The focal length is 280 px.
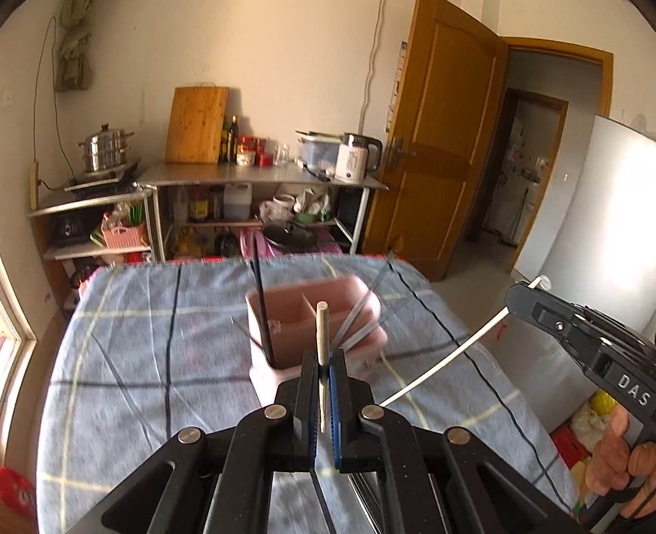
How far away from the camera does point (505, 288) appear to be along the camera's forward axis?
2.279 metres

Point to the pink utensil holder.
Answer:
[311,326]

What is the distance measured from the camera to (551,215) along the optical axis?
202.8 centimetres

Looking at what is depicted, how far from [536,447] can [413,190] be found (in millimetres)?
1484

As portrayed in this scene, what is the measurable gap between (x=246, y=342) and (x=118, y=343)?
0.220 metres

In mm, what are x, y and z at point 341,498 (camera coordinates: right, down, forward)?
(16, 257, 230)

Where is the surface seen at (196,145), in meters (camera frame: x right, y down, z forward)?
(-0.706, -0.673, 1.286)

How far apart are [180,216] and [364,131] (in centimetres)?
123.0

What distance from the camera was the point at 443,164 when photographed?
1.517 metres

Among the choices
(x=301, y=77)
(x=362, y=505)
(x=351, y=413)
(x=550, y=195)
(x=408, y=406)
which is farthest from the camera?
(x=550, y=195)

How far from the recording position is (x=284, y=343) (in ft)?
0.952

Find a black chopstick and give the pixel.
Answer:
(261, 312)

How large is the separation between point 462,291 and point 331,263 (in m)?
1.802

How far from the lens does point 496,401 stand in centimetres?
36.5

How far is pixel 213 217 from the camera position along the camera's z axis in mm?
1491

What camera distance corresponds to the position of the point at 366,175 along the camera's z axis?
4.368 feet

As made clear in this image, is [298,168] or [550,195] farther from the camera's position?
[550,195]

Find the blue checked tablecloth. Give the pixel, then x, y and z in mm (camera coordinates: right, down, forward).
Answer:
[149, 330], at (-296, 101, 381)

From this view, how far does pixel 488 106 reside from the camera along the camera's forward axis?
1352 millimetres

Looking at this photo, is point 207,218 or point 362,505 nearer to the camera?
point 362,505
